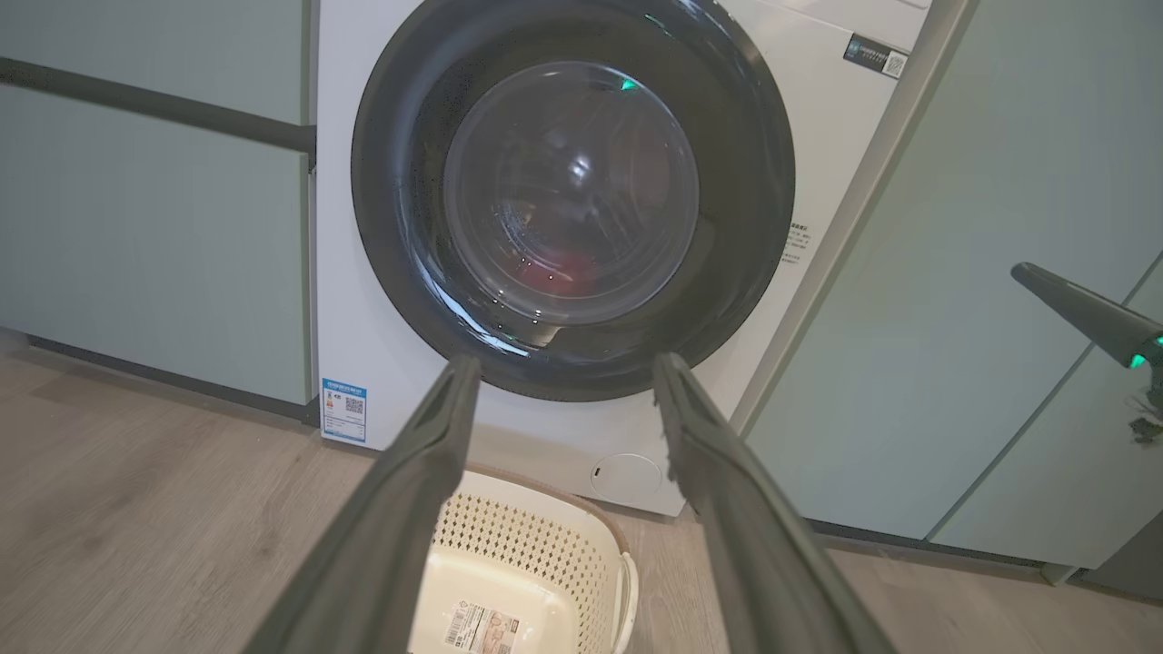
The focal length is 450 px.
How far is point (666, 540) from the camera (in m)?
0.733
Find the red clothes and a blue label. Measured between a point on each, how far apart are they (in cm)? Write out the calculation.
Red clothes: at (568, 271), depth ~ 58.2 cm
Blue label: at (345, 410), depth ~ 68.8 cm
Offset across the image ~ 40.3 cm
Depth offset = 68.8 - 58.2 = 10.6 cm
Total distance = sqrt(offset across the image**2 + depth offset**2) = sqrt(40.3**2 + 10.6**2) = 41.7 cm
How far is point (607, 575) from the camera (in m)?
0.530
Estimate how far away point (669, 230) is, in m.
0.540
